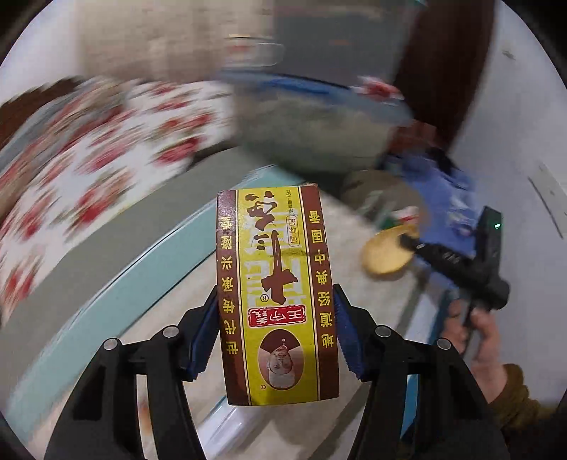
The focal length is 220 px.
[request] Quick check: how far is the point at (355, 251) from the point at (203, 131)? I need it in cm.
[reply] Around 65.3 cm.
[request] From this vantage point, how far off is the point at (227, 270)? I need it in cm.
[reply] 10.6 cm or so.
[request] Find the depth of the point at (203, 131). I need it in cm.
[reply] Its depth is about 67.4 cm.
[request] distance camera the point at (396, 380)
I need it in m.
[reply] Somewhere near 0.047 m.
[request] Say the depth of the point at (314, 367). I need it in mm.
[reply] About 90 mm from the camera.
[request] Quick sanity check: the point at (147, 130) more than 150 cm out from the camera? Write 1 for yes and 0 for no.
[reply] 0
